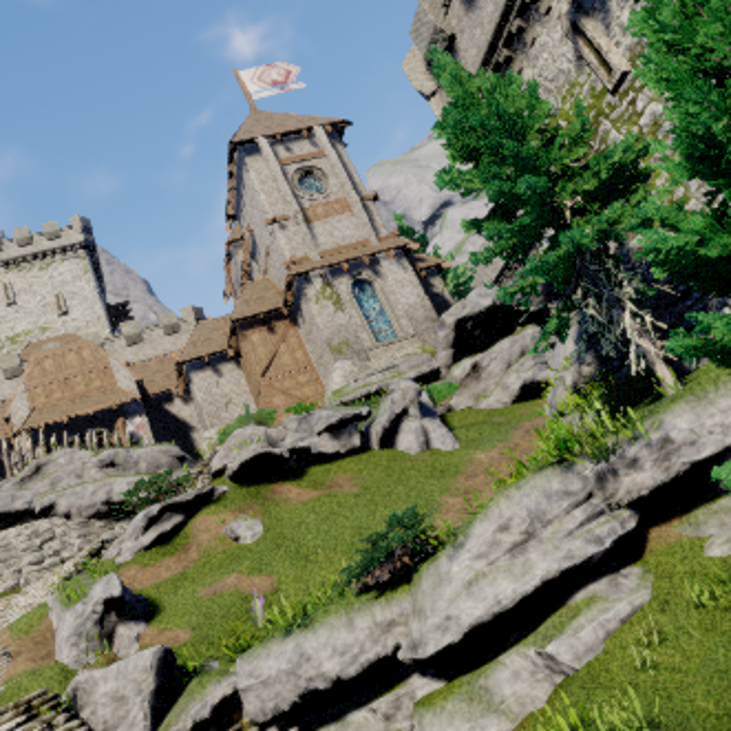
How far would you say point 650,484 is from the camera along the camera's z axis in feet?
33.7

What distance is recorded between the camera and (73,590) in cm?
1771

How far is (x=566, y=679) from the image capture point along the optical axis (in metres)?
9.48

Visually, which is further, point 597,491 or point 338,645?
point 338,645

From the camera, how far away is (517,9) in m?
19.5

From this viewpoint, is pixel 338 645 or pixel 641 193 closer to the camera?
pixel 338 645

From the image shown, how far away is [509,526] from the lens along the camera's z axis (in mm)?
10547

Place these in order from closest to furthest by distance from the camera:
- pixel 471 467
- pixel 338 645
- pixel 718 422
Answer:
pixel 718 422
pixel 338 645
pixel 471 467

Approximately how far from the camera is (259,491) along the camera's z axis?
21.7 m

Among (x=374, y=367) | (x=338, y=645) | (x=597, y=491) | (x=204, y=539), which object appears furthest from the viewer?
(x=374, y=367)

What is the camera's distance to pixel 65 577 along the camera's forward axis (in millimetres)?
19567

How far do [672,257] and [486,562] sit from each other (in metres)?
5.67

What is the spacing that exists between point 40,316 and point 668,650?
60.5m

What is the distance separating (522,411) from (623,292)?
11856mm

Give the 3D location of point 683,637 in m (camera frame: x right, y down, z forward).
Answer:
(3.78, 3.23, 8.74)

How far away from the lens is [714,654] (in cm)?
817

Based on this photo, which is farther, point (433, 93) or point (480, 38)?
point (433, 93)

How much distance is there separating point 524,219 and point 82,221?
58.3m

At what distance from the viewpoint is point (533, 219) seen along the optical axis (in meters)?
14.8

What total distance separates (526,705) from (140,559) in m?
13.0

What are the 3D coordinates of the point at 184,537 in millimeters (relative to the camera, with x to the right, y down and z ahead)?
(-5211, 4894, 20048)

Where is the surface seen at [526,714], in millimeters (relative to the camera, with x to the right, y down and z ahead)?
(2138, 4667, 9716)

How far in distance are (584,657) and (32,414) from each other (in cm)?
3290
